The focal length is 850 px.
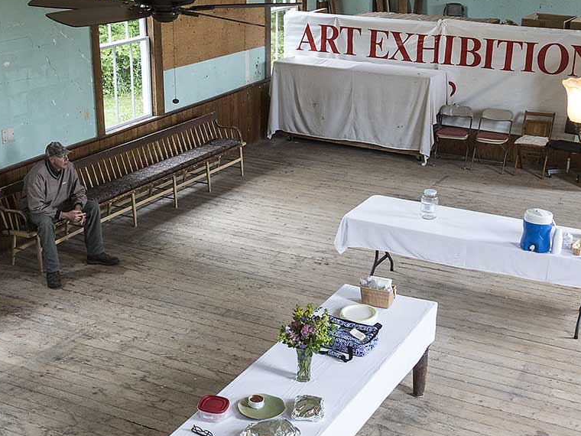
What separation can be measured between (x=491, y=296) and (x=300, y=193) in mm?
3228

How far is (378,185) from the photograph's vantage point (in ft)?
33.9

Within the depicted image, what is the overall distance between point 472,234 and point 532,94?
4.87m

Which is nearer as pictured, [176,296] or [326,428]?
[326,428]

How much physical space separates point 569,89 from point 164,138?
21.0ft

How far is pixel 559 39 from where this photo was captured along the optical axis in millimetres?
10647

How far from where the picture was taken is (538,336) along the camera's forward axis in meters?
6.75

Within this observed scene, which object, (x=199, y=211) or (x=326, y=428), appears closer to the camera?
(x=326, y=428)

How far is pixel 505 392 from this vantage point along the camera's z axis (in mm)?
5966

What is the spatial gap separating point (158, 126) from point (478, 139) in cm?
413

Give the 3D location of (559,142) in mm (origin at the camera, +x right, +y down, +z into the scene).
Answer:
(3367, -946, 10684)

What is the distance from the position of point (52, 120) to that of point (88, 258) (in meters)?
1.52

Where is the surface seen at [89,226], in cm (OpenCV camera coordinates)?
(-187, 7, 793)

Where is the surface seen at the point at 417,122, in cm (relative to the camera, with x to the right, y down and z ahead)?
(168, -127, 1129)

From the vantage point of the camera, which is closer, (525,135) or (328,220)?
(328,220)

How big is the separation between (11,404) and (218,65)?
639 centimetres

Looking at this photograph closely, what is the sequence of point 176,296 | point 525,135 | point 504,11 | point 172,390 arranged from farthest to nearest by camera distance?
point 504,11, point 525,135, point 176,296, point 172,390

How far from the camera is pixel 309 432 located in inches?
165

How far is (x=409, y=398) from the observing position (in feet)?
19.1

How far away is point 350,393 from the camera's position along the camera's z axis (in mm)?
4545

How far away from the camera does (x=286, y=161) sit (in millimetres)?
11294

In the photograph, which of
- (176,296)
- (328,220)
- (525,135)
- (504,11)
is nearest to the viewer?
(176,296)

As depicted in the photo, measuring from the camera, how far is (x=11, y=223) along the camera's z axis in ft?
26.0
